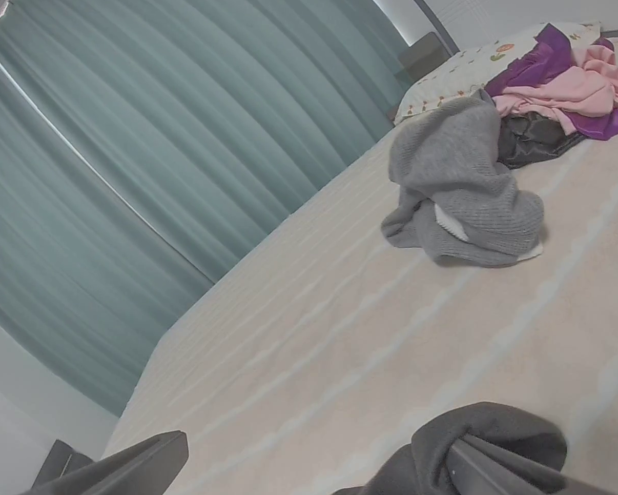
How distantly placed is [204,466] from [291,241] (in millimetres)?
598

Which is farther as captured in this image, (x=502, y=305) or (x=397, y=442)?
(x=502, y=305)

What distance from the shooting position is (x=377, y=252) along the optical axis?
0.376m

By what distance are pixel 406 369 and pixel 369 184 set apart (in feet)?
1.804

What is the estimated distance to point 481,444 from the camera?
60 millimetres

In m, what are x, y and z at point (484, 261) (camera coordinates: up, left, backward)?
(-0.007, -0.157, -0.213)

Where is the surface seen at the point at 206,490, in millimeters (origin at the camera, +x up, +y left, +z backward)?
(-266, 117, -206)

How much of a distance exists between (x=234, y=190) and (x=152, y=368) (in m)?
0.945

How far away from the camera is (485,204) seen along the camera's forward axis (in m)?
0.202

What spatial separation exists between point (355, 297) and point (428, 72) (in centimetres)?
139.6

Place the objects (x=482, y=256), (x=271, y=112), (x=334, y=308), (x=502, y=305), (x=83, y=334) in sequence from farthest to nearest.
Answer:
(x=83, y=334)
(x=271, y=112)
(x=334, y=308)
(x=482, y=256)
(x=502, y=305)

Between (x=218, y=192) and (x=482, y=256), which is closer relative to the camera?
(x=482, y=256)

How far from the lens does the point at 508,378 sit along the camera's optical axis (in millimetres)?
133

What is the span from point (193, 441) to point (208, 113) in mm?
1397

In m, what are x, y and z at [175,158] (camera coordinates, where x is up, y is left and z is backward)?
(0.484, 0.680, -1.289)

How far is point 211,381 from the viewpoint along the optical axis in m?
0.413

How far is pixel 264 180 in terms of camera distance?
4.570 feet

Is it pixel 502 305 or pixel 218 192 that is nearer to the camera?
pixel 502 305

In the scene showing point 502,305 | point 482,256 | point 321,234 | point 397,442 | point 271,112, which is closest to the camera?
point 397,442

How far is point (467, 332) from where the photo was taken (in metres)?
0.184

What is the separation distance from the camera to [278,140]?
1.349 m

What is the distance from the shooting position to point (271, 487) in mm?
170

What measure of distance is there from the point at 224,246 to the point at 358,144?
0.913m
